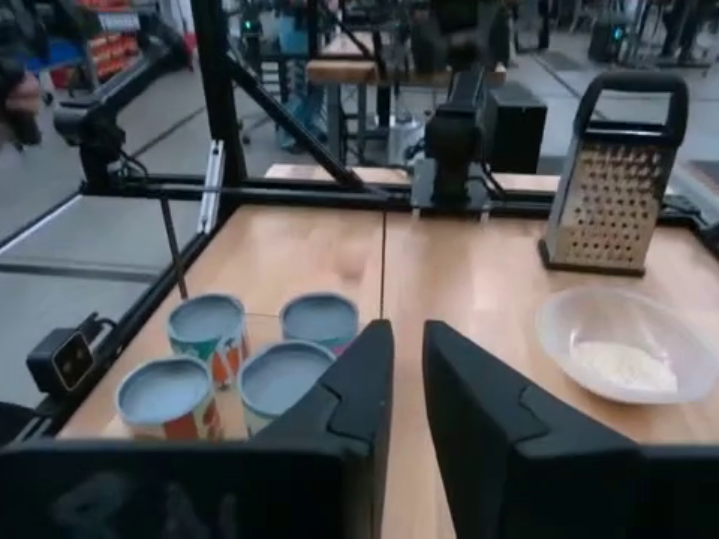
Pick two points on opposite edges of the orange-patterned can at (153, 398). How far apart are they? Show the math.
Real span ≈ 6.6 cm
Opposite edges: (116, 398), (213, 398)
Apparent span = 213 - 116 = 97 px
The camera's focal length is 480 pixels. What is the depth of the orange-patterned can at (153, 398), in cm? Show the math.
Distance from the camera = focal length * real span / apparent span = 480 * 6.6 / 97 = 32.7 cm
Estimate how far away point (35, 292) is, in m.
2.117
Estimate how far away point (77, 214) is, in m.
2.822
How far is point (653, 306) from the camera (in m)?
0.497
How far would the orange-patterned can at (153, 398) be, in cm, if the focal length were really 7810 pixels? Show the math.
Distance from the camera = focal length * real span / apparent span = 7810 * 6.6 / 97 = 531.4 cm
